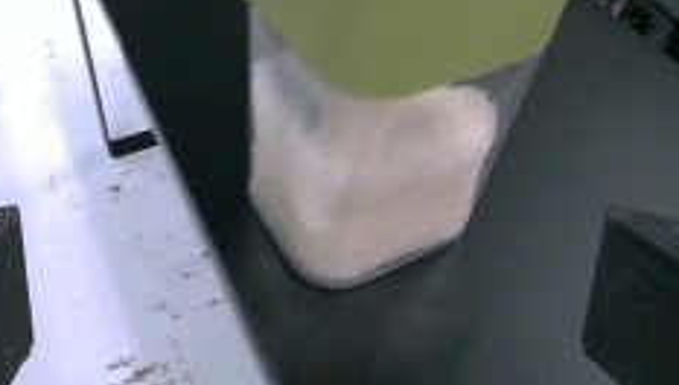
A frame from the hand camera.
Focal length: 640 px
[INFO] depth of the container at pixel 394,68: 13.3 cm
[INFO] nearest pick (point 228,106, point 447,351): Point 447,351
[INFO] point 412,348/point 660,86 closer to camera: Point 412,348
[INFO] point 371,126 depth value: 14.2 cm
[INFO] distance from camera to point 330,345: 17.4 cm
[INFO] point 671,97 depth from viewpoint: 25.9 cm
